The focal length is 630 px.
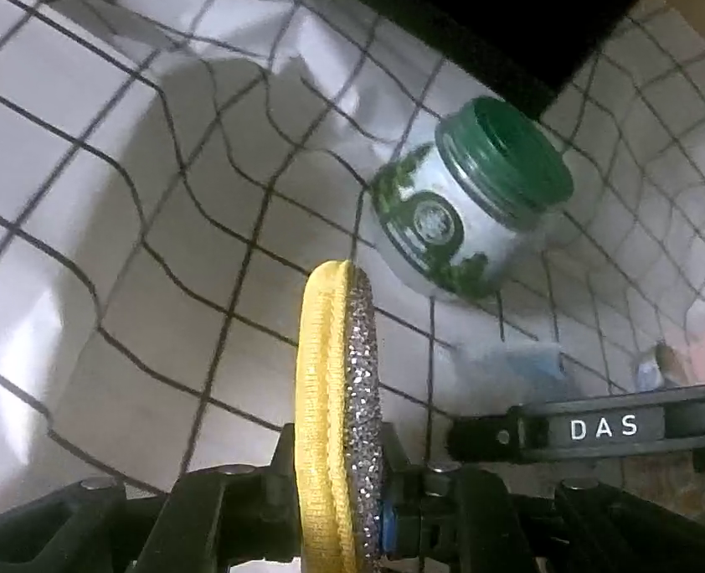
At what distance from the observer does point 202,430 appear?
0.656 feet

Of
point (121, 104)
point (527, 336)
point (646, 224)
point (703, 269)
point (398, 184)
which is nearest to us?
point (121, 104)

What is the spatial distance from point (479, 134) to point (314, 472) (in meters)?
0.202

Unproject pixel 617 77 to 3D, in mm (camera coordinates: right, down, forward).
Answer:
(185, -145, 393)

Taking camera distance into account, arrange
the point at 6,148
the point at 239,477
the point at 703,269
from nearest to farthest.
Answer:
the point at 239,477 < the point at 6,148 < the point at 703,269

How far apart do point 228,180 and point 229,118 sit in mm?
28

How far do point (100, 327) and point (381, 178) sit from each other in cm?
15.9

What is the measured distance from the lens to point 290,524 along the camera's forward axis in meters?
0.095

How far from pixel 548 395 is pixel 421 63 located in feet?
0.678

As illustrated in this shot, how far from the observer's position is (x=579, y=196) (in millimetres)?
389

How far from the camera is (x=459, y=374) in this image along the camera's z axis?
0.955ft

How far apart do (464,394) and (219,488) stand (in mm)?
206

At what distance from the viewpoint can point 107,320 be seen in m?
0.191

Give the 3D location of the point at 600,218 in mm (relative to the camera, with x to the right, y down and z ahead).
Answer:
(169, -46, 403)

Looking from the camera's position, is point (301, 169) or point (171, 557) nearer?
point (171, 557)

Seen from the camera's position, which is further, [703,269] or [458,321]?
[703,269]

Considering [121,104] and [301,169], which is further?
[301,169]

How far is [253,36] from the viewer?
31.0 cm

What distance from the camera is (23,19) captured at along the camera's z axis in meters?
0.187

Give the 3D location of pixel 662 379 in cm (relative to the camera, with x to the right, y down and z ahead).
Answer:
(20.3, 6.0, 37.2)

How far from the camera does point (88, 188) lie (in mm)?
177

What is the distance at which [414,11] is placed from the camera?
0.261 metres

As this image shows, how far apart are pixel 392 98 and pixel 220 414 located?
215mm
